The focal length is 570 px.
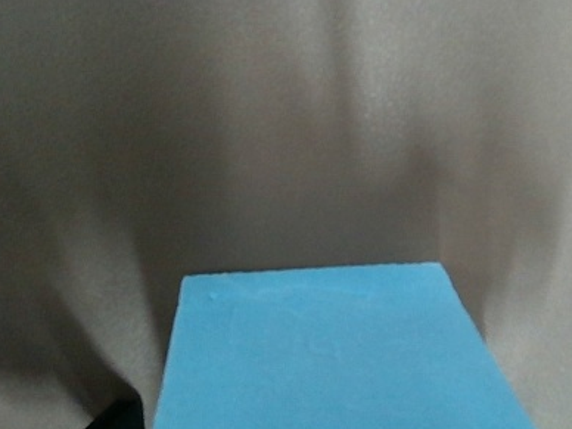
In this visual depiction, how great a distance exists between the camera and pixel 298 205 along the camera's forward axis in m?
0.12

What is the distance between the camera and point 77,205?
0.12 m

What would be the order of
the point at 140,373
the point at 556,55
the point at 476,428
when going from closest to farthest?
the point at 476,428, the point at 556,55, the point at 140,373

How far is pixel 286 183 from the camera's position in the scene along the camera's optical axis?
0.12m

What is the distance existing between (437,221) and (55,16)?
3.39 inches

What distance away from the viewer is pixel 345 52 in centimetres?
10.9

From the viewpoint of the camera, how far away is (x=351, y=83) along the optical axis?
0.11 meters

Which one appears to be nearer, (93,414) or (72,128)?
(72,128)

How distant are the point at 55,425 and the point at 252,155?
3.43 inches

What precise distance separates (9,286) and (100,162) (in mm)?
36

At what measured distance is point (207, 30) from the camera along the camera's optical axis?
0.350ft

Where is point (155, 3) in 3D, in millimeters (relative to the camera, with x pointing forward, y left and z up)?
(104, 23, 38)

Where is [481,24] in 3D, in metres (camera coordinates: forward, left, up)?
(0.108, -0.038, 0.037)

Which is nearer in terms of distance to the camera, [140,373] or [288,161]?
[288,161]

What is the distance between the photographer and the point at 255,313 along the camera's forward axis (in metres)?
0.12

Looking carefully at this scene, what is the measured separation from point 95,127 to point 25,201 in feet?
0.07

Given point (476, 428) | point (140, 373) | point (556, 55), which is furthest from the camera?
point (140, 373)

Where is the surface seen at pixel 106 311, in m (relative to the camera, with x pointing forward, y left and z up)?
(0.133, 0.040, -0.022)

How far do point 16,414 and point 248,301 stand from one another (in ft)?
0.23

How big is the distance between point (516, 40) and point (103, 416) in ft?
0.42

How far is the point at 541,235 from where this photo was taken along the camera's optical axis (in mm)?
130

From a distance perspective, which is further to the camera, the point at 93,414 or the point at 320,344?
the point at 93,414

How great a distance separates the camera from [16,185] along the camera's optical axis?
0.12m
